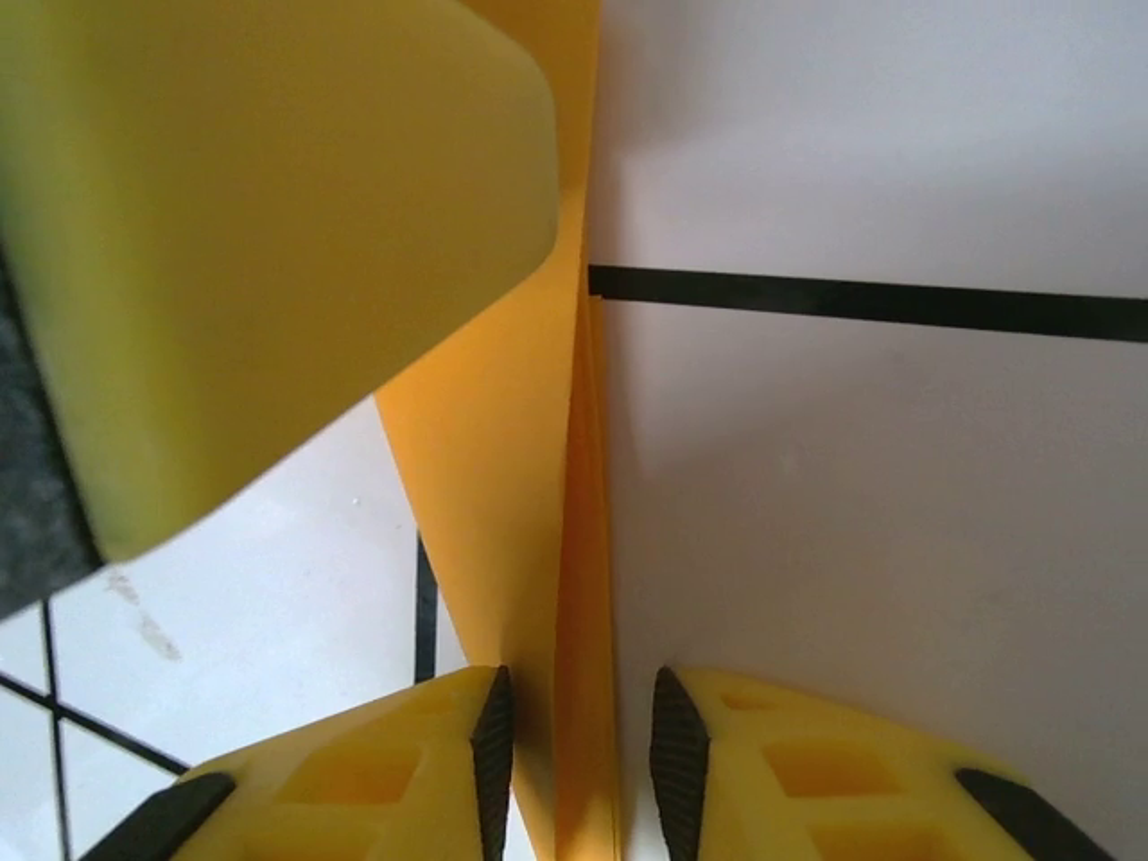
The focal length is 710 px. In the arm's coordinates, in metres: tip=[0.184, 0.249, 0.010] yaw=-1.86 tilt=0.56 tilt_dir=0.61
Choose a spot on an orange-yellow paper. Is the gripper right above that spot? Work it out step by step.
Orange-yellow paper: pixel (479, 417)
Where the gripper would land: (593, 694)
Gap right in the image ~ -0.013 m
Gap up in the image ~ 0.037 m
Image right, in the arm's axes = (cos(yaw), sin(yaw)) = (cos(-1.86), sin(-1.86)) = (-0.285, -0.958)
Image up, in the arm's axes = (-sin(yaw), cos(yaw)) = (0.958, -0.285)
Move = gap right * image right + gap up * image up = -0.013 * (-0.285, -0.958) + 0.037 * (0.958, -0.285) = (0.039, 0.002) m
Goal = tip + move = (0.184, 0.249) + (0.039, 0.002) = (0.223, 0.251) m
Distance to move = sqrt(0.039**2 + 0.002**2) = 0.039 m
Lined up (within 0.02 m)? 0.039 >= 0.02, so no
